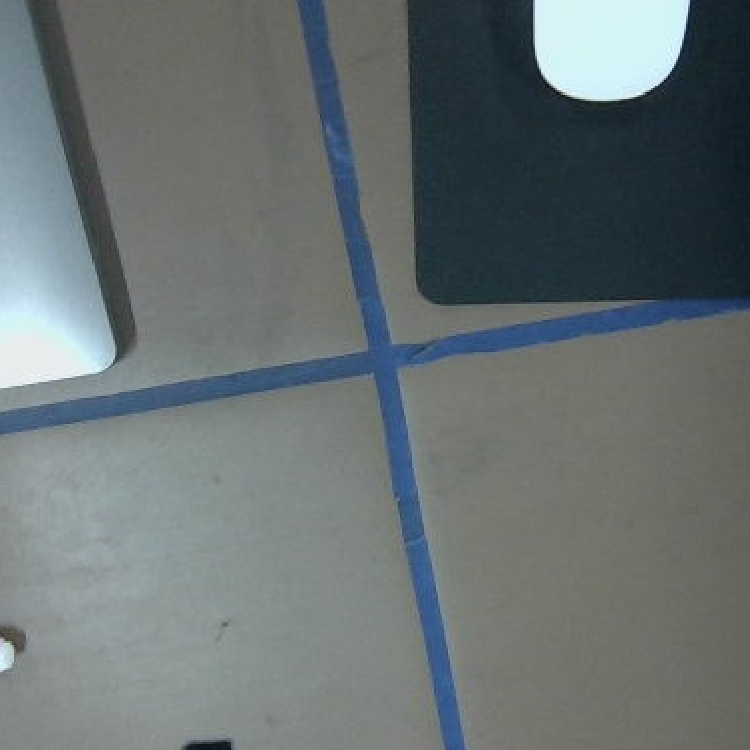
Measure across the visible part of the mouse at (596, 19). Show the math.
Actual size ~ 5.7 cm
Edge pixels: (533, 19), (686, 19)
Size in pixels = 686 - 533 = 153 px
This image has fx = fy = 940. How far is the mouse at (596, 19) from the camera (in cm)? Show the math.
Distance from the camera = focal length * actual size / size in pixels = 940 * 5.7 / 153 = 35.0 cm
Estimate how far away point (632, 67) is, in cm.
35.7
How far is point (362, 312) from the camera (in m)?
0.392
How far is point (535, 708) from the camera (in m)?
0.439
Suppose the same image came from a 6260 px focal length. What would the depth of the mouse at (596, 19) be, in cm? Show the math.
Distance from the camera = focal length * actual size / size in pixels = 6260 * 5.7 / 153 = 233.2 cm
